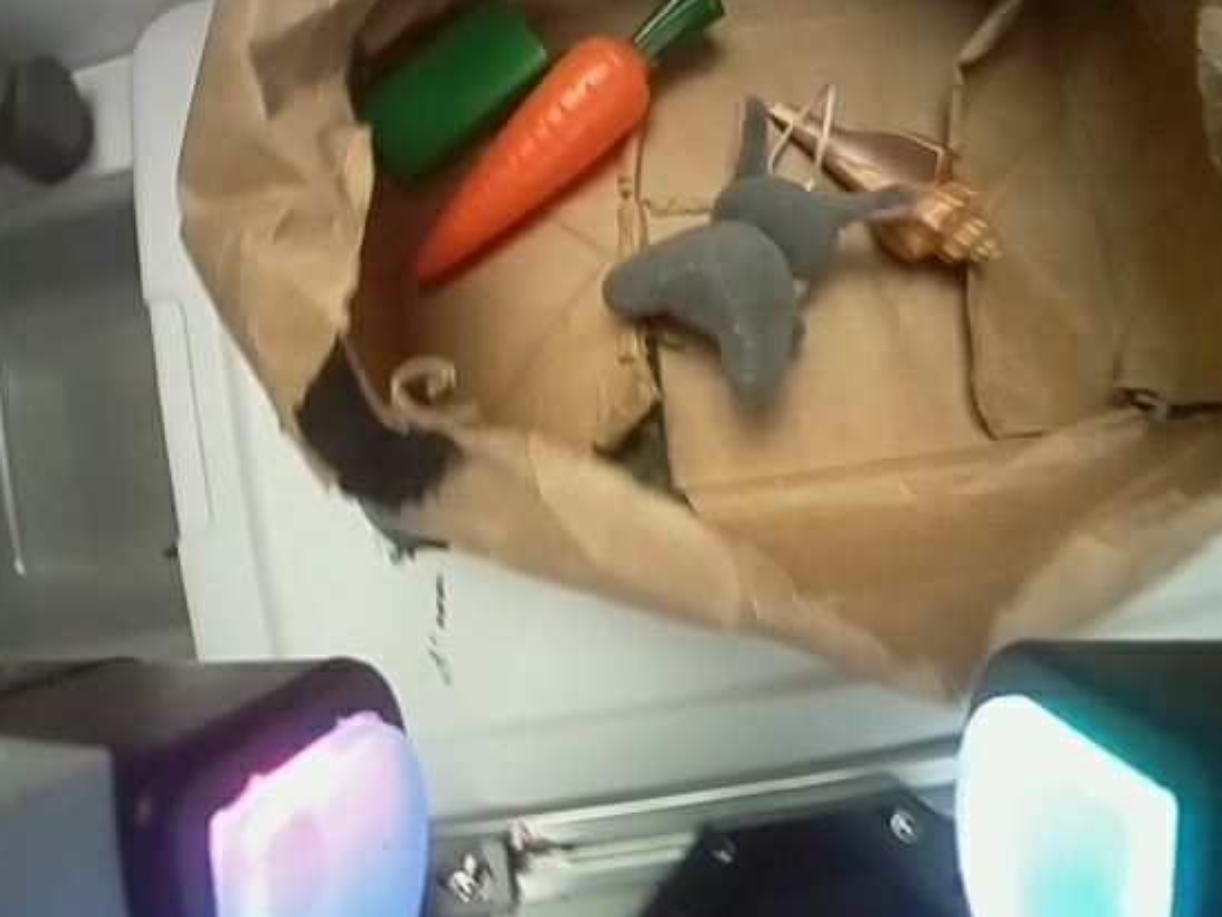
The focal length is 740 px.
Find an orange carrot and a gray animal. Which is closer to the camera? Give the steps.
Orange carrot: pixel (586, 105), depth: about 21.8 cm
Gray animal: pixel (720, 274), depth: about 19.6 cm
Comparison: 19.6 < 21.8
Answer: gray animal
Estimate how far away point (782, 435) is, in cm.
23.9
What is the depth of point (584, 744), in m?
0.243
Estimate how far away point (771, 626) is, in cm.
12.1
